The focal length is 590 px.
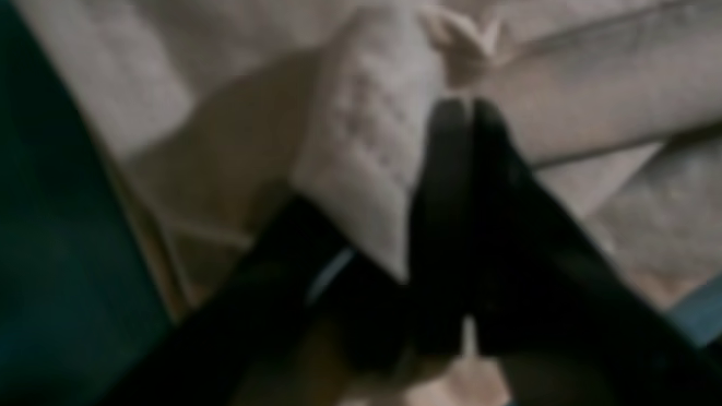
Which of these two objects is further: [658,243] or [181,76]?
[658,243]

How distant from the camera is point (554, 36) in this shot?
13.9 centimetres

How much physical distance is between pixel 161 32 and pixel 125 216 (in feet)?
0.137

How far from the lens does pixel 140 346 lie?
14.8 centimetres

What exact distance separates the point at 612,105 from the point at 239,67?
3.53 inches

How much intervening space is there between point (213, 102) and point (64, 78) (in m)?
0.029

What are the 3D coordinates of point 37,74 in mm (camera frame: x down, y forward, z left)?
(-27, 131, 66)

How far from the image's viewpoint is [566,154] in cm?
14.4

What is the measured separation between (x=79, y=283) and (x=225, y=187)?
4.1 cm

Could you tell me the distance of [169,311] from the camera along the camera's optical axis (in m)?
0.147

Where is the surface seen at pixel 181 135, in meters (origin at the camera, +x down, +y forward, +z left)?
(-0.014, 0.130, 0.037)

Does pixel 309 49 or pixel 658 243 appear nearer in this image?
pixel 309 49

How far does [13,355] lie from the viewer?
0.470 ft

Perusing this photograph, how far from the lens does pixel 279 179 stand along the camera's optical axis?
133 millimetres

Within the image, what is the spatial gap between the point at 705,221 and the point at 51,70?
0.172m

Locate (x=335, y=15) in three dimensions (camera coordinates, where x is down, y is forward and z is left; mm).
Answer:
(-41, 130, 5)

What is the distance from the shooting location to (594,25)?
140 millimetres

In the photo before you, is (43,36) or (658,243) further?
(658,243)

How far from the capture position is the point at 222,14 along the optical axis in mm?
127

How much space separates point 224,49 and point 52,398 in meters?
0.090

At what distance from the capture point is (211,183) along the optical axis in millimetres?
132
